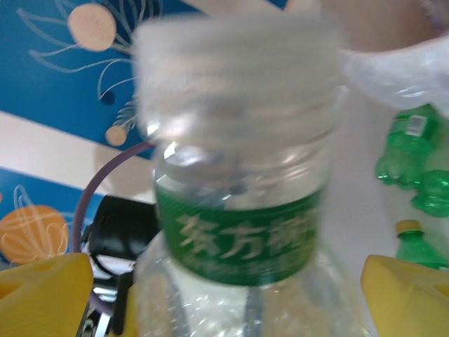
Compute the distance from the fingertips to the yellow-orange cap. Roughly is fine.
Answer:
367mm
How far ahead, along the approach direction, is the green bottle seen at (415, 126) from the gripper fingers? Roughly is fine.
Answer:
307mm
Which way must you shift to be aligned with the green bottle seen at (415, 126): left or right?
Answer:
Right
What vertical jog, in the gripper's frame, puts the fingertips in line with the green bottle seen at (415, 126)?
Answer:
Down: 49mm
